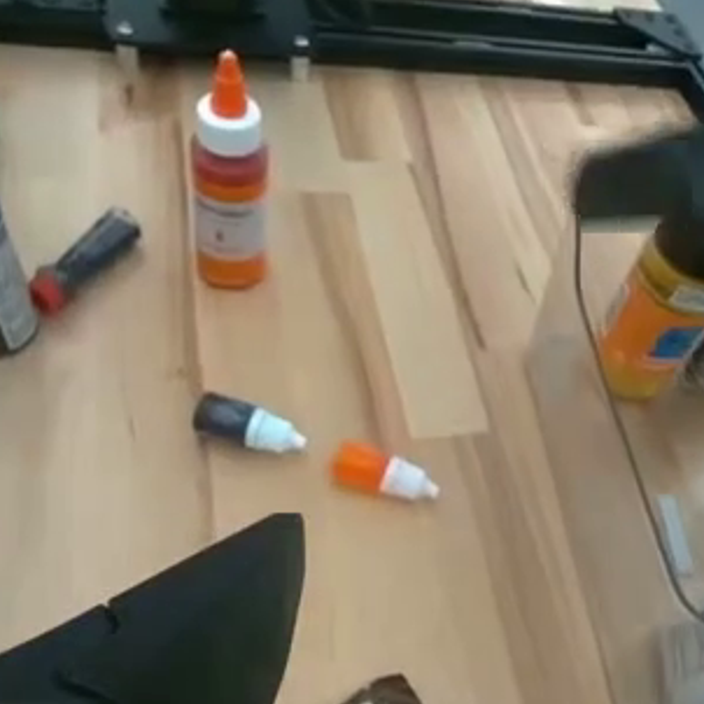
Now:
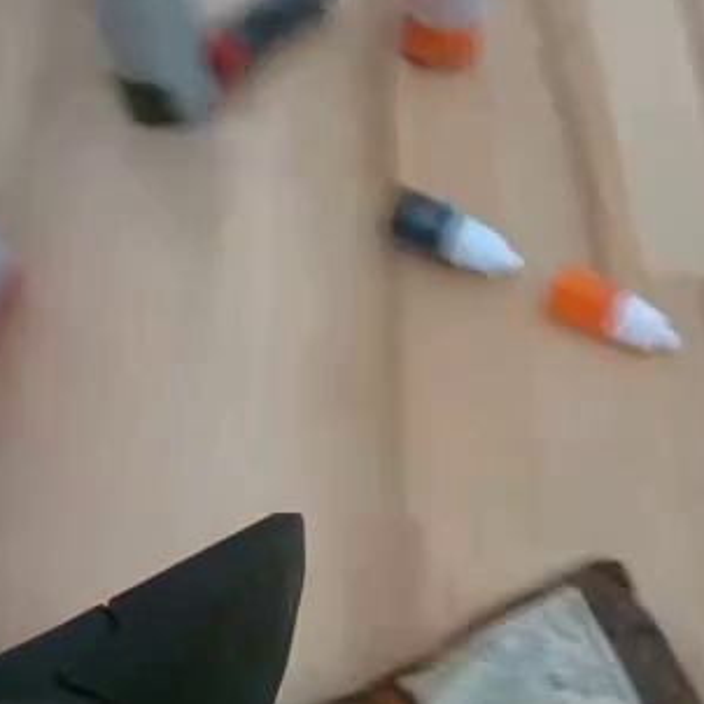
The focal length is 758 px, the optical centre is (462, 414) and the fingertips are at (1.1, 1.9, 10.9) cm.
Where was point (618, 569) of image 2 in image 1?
[403, 681]
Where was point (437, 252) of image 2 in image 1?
[238, 440]
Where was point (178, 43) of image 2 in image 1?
[6, 289]
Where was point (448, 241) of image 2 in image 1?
[244, 431]
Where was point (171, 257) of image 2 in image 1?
[4, 466]
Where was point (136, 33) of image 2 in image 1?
out of view
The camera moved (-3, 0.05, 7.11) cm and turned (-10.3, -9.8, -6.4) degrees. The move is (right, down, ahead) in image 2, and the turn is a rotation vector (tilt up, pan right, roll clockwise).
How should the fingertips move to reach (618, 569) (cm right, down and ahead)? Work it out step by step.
Match in image 1: (403, 681)
Lens distortion: small
With the camera's turn undone = (403, 681) rotated by (10.3, 9.8, 6.4) degrees = (512, 535)
Parallax in x = 512 - 618 = -106 px
Pixels from centre = 512 - 462 = 50 px
Depth = (focal length × move right - pixels from centre × move ahead) / parallax = (758 × (-3) - 50 × 7.11) / (-106) = (-2274 - 355.5) / (-106) = -2629.5 / (-106) = 24.8 cm
Right of the camera = (x - centre x) × depth / focal length = (618 - 462) × 24.8 / 758 = 5.1 cm
Down from the camera = (y - centre y) × depth / focal length = (569 - 414) × 24.8 / 758 = 5.1 cm
From the fingertips = (right, down, depth) - fingertips = (5.1, 5.1, 24.8) - (1.1, 1.9, 10.9) = (4.0, 3.2, 13.9) cm
Between the fingers? no
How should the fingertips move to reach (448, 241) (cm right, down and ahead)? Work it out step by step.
Match in image 1: (244, 431)
Lens distortion: small
With the camera's turn undone = (244, 431) rotated by (10.3, 9.8, 6.4) degrees = (384, 278)
Parallax in x = 384 - 448 = -64 px
Pixels from centre = 384 - 462 = -78 px
Depth = (focal length × move right - pixels from centre × move ahead) / parallax = (758 × (-3) - (-78) × 7.11) / (-64) = (-2274 - (-554.58)) / (-64) = -1719.42 / (-64) = 26.9 cm
Right of the camera = (x - centre x) × depth / focal length = (448 - 462) × 26.9 / 758 = -0.5 cm
Down from the camera = (y - centre y) × depth / focal length = (241 - 414) × 26.9 / 758 = -6.1 cm
From the fingertips = (right, down, depth) - fingertips = (-0.5, -6.1, 26.9) - (1.1, 1.9, 10.9) = (-1.6, -8.0, 16.0) cm
Between the fingers? no
